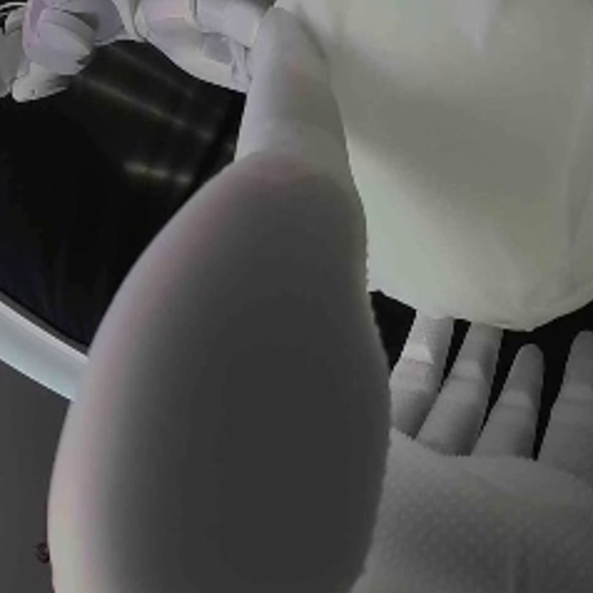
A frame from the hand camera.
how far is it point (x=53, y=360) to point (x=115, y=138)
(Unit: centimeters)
81.4 centimeters
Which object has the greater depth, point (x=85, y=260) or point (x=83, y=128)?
point (x=85, y=260)
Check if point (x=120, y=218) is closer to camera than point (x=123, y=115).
no
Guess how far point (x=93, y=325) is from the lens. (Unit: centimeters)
135.6 centimeters
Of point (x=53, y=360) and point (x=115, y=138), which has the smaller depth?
point (x=115, y=138)
